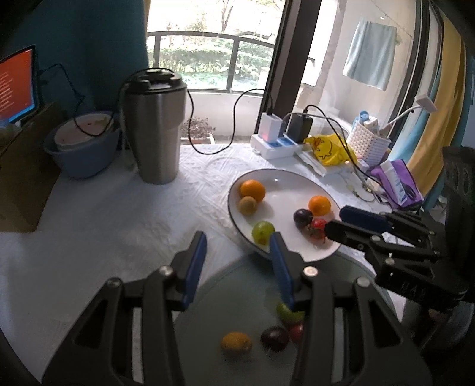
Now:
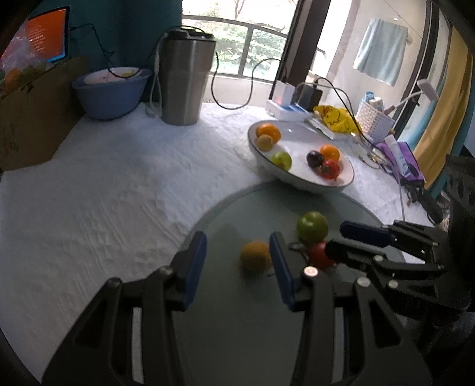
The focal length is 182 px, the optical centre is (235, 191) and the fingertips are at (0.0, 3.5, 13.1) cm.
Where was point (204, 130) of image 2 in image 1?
[184, 189]
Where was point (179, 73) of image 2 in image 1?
[147, 132]
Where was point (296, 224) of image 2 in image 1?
[277, 307]
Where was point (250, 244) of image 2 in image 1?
[230, 335]
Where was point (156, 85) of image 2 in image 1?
[126, 142]
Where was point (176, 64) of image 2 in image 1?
[142, 123]
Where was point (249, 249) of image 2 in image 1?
[229, 341]
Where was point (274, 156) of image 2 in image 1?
[255, 228]
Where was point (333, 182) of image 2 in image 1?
[322, 242]
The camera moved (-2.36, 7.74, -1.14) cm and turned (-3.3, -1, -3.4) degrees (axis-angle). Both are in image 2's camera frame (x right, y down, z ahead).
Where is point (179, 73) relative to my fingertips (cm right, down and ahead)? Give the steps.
Same point in image 1: (147, 132)
Lens distortion: too large to triangulate
Estimated depth ≈ 21.6 cm
Right of the camera ≈ -8.2 cm
Down from the camera ≈ -17.2 cm
From the fingertips = (right, down, depth) - fingertips = (-8.2, -17.2, 21.6) - (0.0, 3.5, 13.1) = (-8.2, -20.7, 8.5) cm
Between the fingers? no
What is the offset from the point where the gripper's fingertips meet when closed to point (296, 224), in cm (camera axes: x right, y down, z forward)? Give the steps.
Same point in image 1: (277, 307)
Lens distortion: too large to triangulate
Estimated depth ≈ 17.2 cm
Right of the camera ≈ 6.1 cm
Down from the camera ≈ 3.2 cm
From the fingertips = (right, down, depth) - fingertips = (6.1, 3.2, 17.2) - (0.0, 3.5, 13.1) = (6.1, -0.3, 4.1) cm
Between the fingers? no
